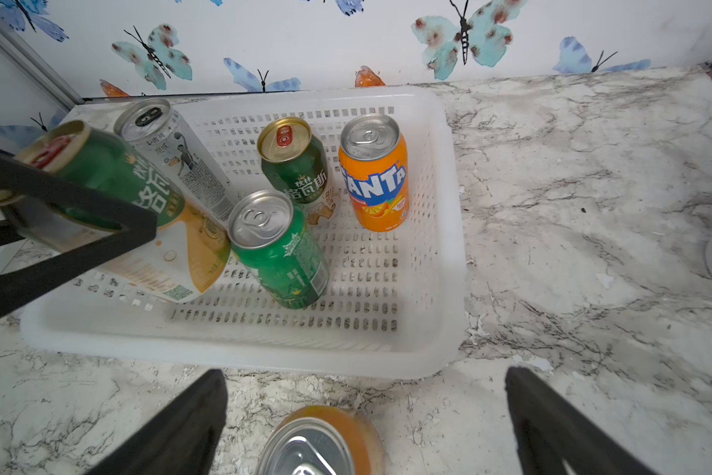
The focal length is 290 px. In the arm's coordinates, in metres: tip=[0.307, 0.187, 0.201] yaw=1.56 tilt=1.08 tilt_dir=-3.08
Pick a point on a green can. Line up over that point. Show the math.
Green can: pixel (279, 252)
Going straight down, the gripper lands at: (390, 420)
Gap right in the picture ~ -0.074 m
Gap up in the picture ~ 0.095 m
Picture right, in the arm's axes = (cos(yaw), sin(yaw)) = (cos(1.56), sin(1.56)) = (0.011, 1.000)
Picture up, in the arm's axes = (-sin(yaw), cos(yaw)) = (-1.000, 0.011)
Move = gap right * picture right + gap up * picture up = -0.074 * (0.011, 1.000) + 0.095 * (-1.000, 0.011) = (-0.096, -0.073) m
Goal = tip + move = (0.307, 0.187) + (-0.096, -0.073) = (0.211, 0.114) m
Length of the move = sqrt((-0.096)**2 + (-0.073)**2) = 0.121 m
Lined up before moving (within 0.02 m)? 0.121 >= 0.02, so no
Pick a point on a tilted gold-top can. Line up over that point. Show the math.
Tilted gold-top can: pixel (122, 190)
Going straight down, the gripper lands at: (390, 420)
Gap right in the picture ~ -0.121 m
Gap up in the picture ~ 0.083 m
Picture right, in the arm's axes = (cos(yaw), sin(yaw)) = (cos(1.56), sin(1.56)) = (0.011, 1.000)
Picture up, in the arm's axes = (-sin(yaw), cos(yaw)) = (-1.000, 0.011)
Move = gap right * picture right + gap up * picture up = -0.121 * (0.011, 1.000) + 0.083 * (-1.000, 0.011) = (-0.084, -0.120) m
Goal = tip + move = (0.307, 0.187) + (-0.084, -0.120) = (0.223, 0.067) m
Length of the move = sqrt((-0.084)**2 + (-0.120)**2) = 0.146 m
Lined up before moving (within 0.02 m)? 0.146 >= 0.02, so no
